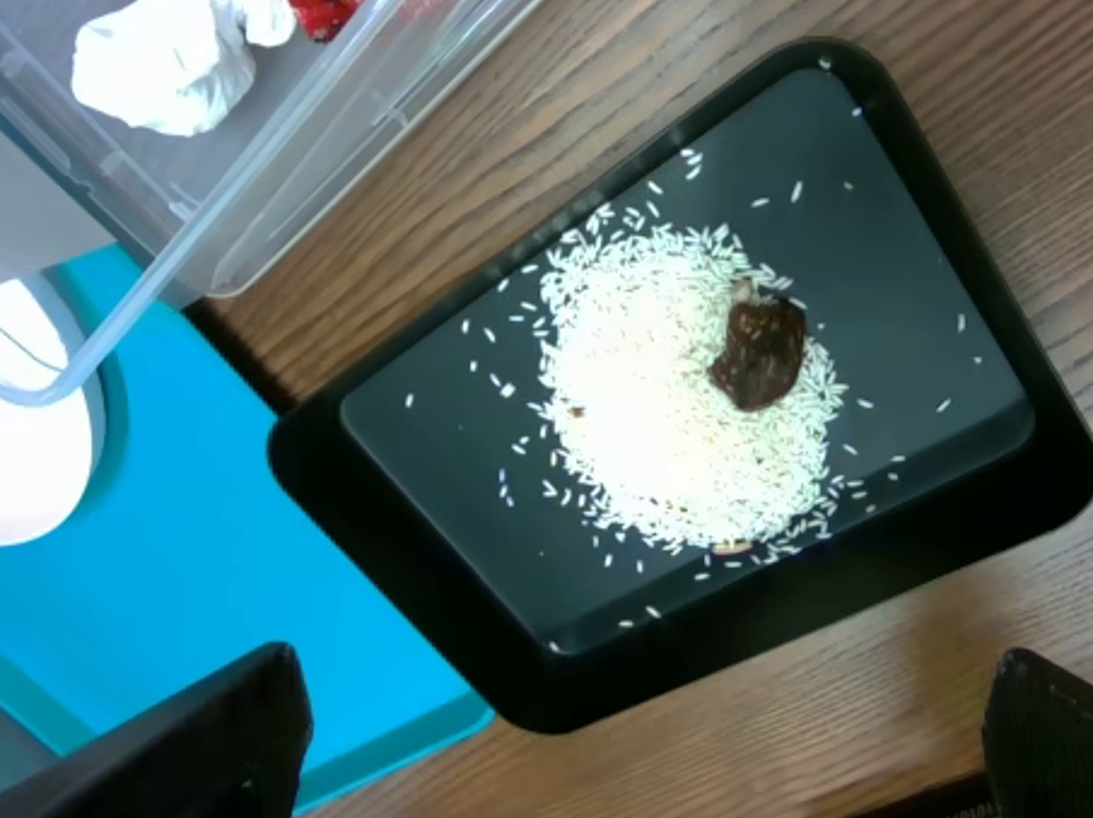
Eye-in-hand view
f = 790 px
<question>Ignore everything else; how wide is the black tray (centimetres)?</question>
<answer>about 19.3 centimeters</answer>
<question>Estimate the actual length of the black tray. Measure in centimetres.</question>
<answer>about 27.5 centimeters</answer>
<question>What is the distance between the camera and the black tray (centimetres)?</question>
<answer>about 37.2 centimeters</answer>
